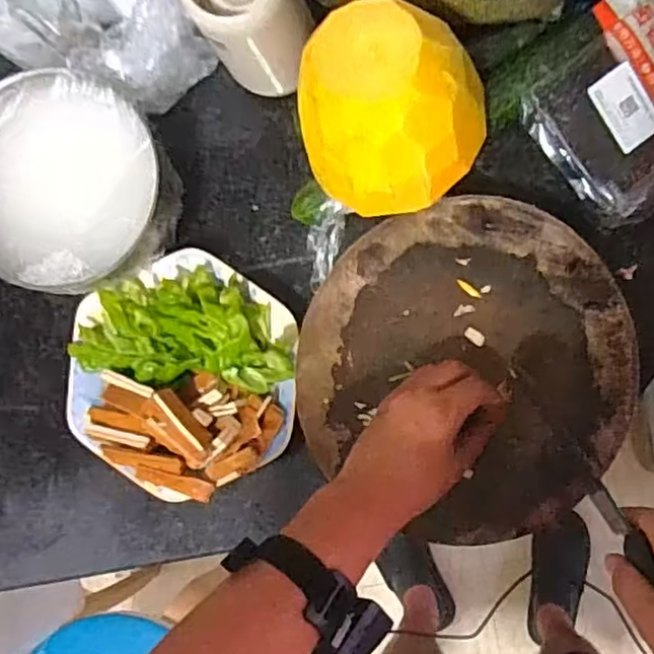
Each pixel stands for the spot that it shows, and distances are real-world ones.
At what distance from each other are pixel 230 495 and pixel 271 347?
143mm

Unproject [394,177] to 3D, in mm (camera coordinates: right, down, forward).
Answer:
(55, -109, 503)

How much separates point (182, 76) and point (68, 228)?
0.528ft

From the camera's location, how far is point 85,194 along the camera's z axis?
58.2 cm

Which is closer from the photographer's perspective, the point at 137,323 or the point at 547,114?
the point at 547,114

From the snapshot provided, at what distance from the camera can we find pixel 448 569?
1.30 m

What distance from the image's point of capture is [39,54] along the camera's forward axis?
1.988 feet

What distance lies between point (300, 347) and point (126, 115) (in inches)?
8.87

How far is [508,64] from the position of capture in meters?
0.55

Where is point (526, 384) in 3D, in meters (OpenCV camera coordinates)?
(0.165, 0.048, 0.510)

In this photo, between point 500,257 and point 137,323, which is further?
point 137,323

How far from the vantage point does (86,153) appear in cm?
58.4

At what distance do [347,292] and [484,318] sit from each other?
0.12m

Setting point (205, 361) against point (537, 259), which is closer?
point (537, 259)

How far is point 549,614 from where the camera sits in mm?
1085

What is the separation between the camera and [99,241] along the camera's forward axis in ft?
1.89

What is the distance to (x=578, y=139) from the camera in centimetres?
53.5

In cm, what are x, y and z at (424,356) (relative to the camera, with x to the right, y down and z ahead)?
(8.3, 2.6, 53.6)

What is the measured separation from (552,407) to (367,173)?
23.1cm

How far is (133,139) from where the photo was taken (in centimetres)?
58.0

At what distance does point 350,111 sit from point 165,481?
33.7 centimetres
